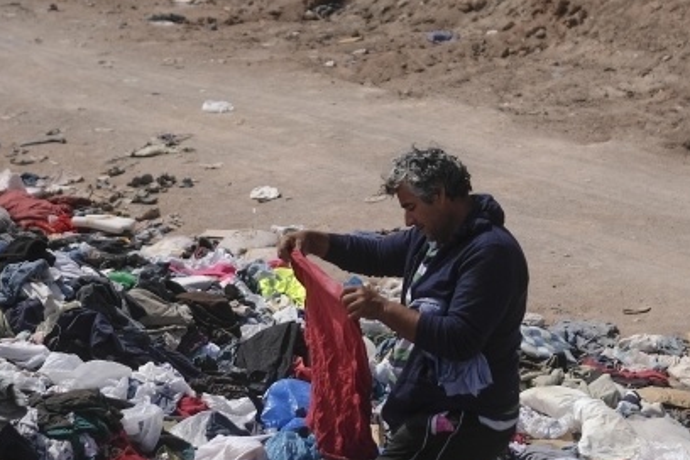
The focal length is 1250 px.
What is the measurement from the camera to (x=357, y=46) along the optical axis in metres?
16.9

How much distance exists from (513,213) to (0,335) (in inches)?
202

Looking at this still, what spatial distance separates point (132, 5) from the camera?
67.1ft

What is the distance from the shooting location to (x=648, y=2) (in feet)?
50.1

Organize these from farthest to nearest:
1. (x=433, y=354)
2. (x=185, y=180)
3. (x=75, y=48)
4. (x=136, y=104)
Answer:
(x=75, y=48) → (x=136, y=104) → (x=185, y=180) → (x=433, y=354)

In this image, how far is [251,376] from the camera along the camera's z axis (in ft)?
21.2

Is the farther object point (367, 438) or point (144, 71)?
point (144, 71)

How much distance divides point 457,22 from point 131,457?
12575 mm

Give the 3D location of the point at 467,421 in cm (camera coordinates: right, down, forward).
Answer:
(39, 61, 396)

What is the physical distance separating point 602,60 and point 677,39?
894 millimetres

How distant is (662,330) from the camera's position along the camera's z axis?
8.27 metres

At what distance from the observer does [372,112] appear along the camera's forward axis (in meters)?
13.9

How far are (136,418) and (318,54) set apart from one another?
39.0 ft

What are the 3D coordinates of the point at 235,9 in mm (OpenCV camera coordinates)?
(-1683, -3417, 19676)

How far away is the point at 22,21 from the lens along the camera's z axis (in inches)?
769

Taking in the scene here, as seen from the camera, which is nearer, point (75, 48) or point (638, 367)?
point (638, 367)

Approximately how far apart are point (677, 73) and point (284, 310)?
26.0ft

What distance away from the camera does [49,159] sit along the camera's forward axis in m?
12.4

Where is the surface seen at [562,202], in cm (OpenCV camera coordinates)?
(189, -24, 1080)

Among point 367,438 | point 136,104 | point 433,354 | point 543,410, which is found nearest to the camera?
point 433,354

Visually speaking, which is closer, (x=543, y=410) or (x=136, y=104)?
(x=543, y=410)

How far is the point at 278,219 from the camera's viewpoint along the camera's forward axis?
10.6m

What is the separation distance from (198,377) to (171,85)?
937 centimetres
